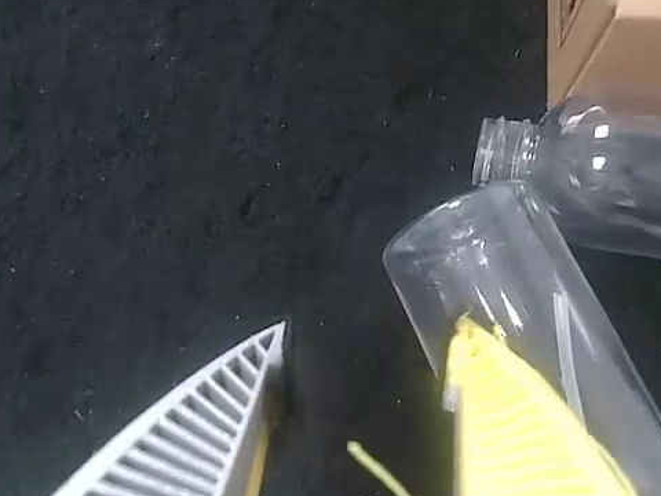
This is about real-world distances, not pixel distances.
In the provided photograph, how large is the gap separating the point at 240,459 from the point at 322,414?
70mm

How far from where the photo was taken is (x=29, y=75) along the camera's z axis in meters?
0.209

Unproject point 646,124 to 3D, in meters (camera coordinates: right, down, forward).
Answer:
(0.080, -0.031, 0.156)

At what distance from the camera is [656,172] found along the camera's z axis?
0.153 meters

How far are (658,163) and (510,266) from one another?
49mm

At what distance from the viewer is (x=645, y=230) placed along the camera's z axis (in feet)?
0.508

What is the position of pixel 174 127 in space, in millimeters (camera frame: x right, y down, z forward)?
(-49, -38, 200)

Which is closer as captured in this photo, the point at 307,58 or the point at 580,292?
the point at 580,292

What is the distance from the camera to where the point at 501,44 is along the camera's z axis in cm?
20.2

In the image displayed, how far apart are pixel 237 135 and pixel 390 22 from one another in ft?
0.210

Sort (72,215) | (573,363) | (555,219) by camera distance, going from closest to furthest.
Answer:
(573,363) → (555,219) → (72,215)

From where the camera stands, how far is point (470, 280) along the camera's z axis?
141mm

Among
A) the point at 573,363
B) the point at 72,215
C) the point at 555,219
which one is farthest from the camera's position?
the point at 72,215

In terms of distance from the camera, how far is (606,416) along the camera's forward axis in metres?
0.130

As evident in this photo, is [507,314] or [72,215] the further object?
[72,215]

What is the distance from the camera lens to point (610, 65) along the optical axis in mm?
157

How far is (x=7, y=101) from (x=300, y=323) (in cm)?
12.1

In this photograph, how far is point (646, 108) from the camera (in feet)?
0.528

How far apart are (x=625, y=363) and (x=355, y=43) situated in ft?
0.425

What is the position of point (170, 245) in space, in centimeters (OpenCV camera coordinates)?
(-4.7, -0.1, 18.6)

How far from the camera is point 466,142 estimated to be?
0.192 m

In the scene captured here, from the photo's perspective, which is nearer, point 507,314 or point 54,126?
point 507,314

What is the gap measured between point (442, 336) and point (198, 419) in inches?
2.46
